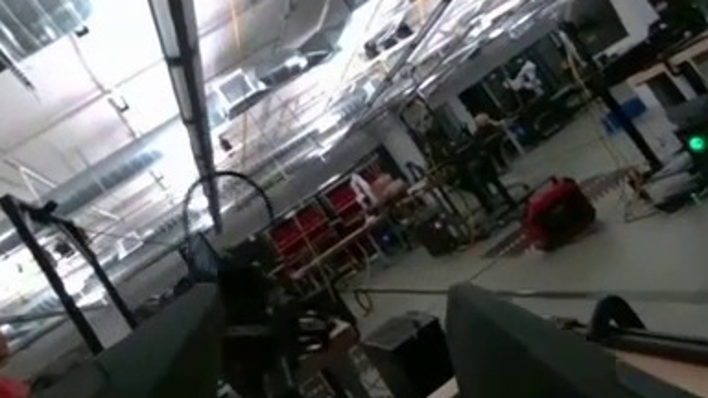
> How much extra depth does the point at x=244, y=54 have over the point at x=701, y=347?
[1] 0.80 metres
[2] 4.59 metres
[3] 1.43 metres
[4] 2.56 metres
[2]
> How much extra depth does the point at x=424, y=142 have over the point at x=6, y=21?
[1] 6.40 metres
[2] 1.47 metres
[3] 13.34 metres
[4] 3.07 metres
[4]
> How much extra depth does the point at x=59, y=183 have over the point at x=696, y=163?
[1] 1.30 metres
[2] 0.35 metres
[3] 0.67 metres
[4] 0.18 metres
[1]
> How far is the point at x=87, y=111 from me, looking through this camera?
[1] 4.36 metres
[2] 15.46 metres
[3] 8.21 metres
[1]
